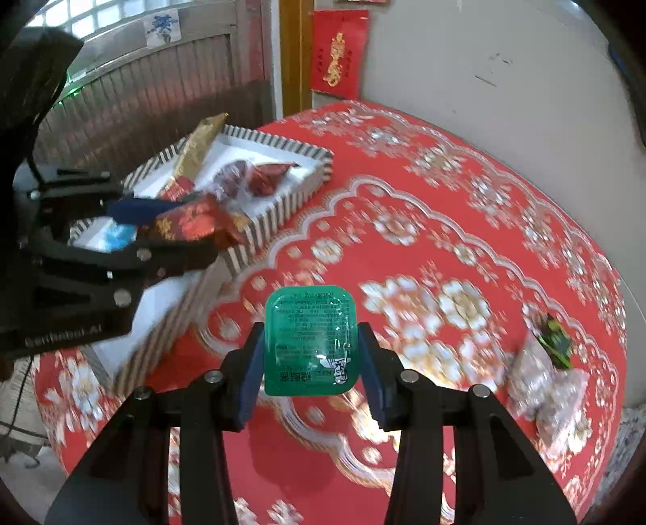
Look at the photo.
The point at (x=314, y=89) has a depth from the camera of 23.2 inches.
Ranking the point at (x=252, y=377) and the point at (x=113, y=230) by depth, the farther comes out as the point at (x=113, y=230).
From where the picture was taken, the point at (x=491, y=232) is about 10.1 inches away.
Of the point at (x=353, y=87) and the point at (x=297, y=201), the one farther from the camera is the point at (x=353, y=87).
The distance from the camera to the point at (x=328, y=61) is 19.5 inches.
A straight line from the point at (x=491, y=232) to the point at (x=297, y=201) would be 9.8 inches long.
